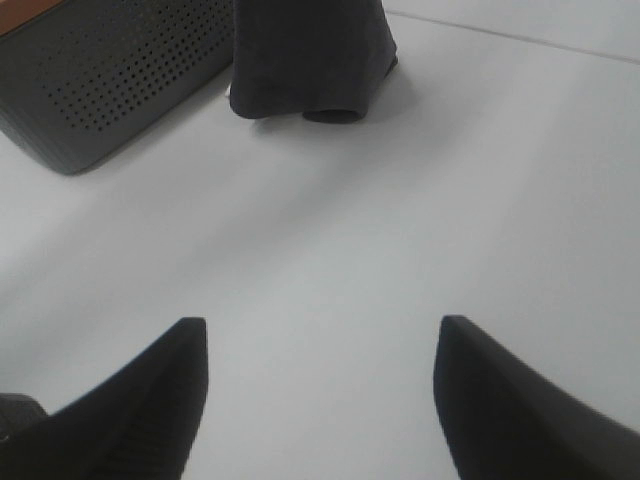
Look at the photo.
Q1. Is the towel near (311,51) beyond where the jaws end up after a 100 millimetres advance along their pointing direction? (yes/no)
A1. Yes

